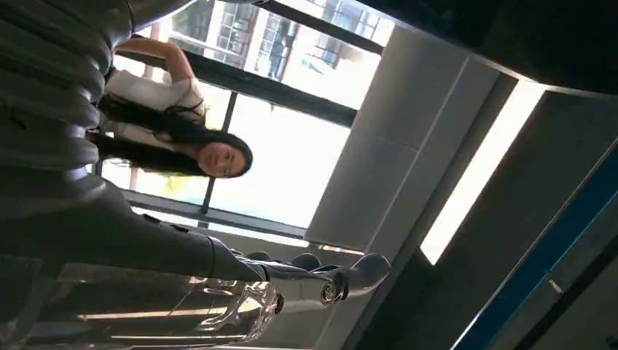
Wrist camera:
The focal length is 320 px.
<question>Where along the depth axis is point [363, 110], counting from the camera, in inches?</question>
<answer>106.2</answer>
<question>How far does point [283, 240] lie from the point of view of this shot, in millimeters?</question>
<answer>3191</answer>
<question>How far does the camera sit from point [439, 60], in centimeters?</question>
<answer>257.2</answer>
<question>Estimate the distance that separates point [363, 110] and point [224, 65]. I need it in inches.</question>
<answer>47.5</answer>
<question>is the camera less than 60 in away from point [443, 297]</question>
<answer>nope</answer>
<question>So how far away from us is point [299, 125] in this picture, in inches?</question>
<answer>112.3</answer>
